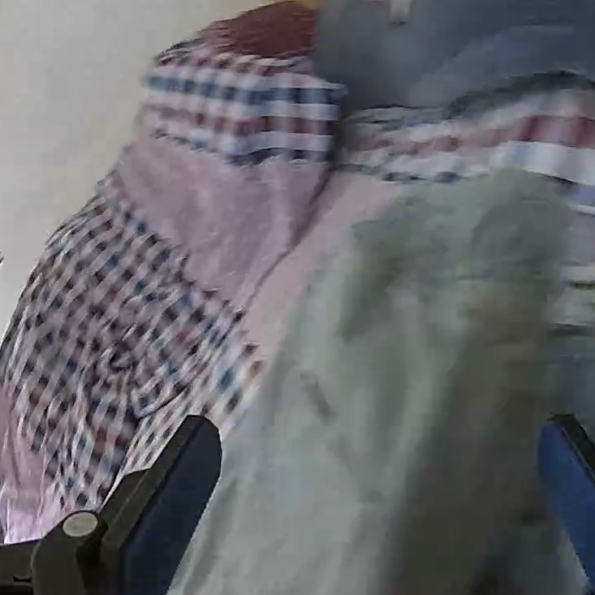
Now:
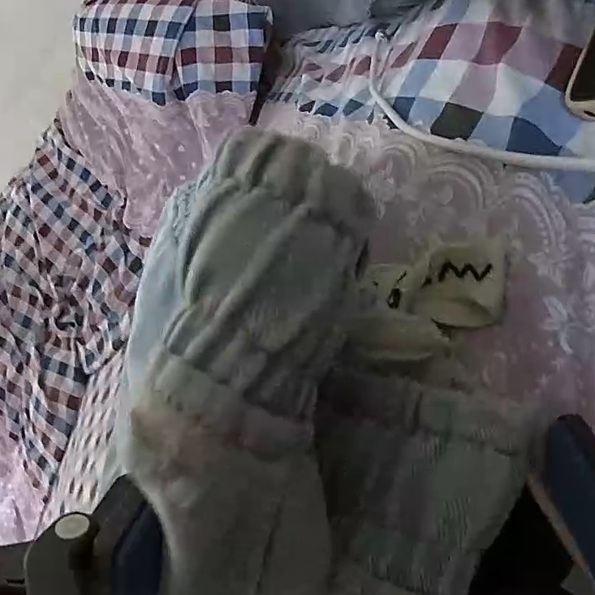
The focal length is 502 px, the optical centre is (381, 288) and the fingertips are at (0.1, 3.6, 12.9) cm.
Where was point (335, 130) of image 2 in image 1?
[441, 195]
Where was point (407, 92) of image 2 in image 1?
[510, 166]
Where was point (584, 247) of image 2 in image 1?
out of view
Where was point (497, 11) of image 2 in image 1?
[581, 108]
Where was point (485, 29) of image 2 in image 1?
[573, 121]
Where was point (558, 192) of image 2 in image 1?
out of view
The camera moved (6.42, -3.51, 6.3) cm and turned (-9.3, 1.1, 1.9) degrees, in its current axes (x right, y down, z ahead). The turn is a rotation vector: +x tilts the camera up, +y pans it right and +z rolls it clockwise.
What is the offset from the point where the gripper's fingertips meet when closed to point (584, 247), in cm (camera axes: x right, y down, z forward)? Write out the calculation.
In image 1: out of view, so can't triangulate
Depth by eye ~ 13.5 cm
Right of the camera ~ 5.8 cm
Down from the camera ~ -1.1 cm
Offset = (right, down, depth) - fingertips = (5.8, -1.1, 13.5) - (0.1, 3.6, 12.9) = (5.7, -4.7, 0.6) cm
Between the fingers? no
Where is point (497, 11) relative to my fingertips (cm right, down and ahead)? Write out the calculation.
In image 1: (581, 108)
Lens distortion: too large to triangulate
Depth by eye ~ 21.3 cm
Right of the camera ~ 5.6 cm
Down from the camera ~ -13.5 cm
Offset = (right, down, depth) - fingertips = (5.6, -13.5, 21.3) - (0.1, 3.6, 12.9) = (5.5, -17.1, 8.4) cm
Between the fingers? no
